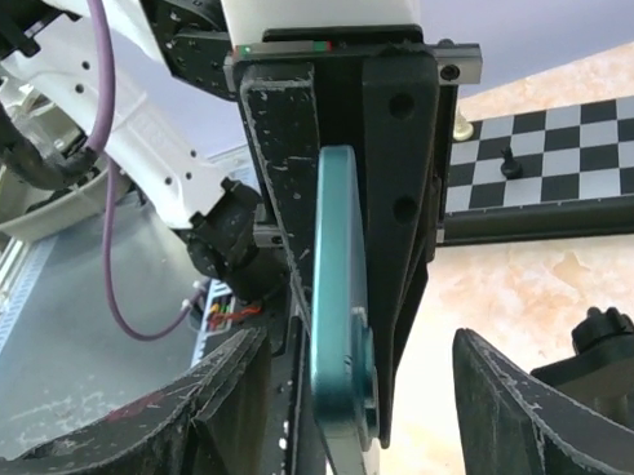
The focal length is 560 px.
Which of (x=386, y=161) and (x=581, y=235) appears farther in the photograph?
(x=581, y=235)

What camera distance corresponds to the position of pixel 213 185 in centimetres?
55.1

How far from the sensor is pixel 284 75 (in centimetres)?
16.1

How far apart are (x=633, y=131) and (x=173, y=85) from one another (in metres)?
0.612

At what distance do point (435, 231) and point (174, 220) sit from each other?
1.216ft

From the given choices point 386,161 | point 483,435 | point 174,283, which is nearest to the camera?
point 483,435

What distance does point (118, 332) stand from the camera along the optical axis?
0.729 metres

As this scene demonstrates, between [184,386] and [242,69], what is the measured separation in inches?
3.89

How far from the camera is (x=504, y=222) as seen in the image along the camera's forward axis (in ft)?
1.758

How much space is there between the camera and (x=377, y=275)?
0.576 ft

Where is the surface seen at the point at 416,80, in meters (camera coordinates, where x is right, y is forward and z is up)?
(0.028, 0.155, 0.043)

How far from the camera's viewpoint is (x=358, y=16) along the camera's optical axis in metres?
0.162

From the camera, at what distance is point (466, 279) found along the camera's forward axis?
545 mm

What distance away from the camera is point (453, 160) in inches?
24.10

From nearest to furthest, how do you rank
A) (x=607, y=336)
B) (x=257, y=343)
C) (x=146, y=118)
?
1. (x=257, y=343)
2. (x=607, y=336)
3. (x=146, y=118)

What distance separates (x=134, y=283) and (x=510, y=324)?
51.9 cm

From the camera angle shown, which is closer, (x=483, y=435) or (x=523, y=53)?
(x=483, y=435)

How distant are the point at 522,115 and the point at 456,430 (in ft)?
1.173

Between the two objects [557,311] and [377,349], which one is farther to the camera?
[557,311]

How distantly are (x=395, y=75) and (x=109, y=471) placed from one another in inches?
4.95

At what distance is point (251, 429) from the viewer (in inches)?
4.93

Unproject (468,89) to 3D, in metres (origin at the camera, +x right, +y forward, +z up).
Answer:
(0.211, 0.768, 0.205)

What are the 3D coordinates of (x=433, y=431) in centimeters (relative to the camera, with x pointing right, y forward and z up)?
(9.8, 45.6, -16.4)
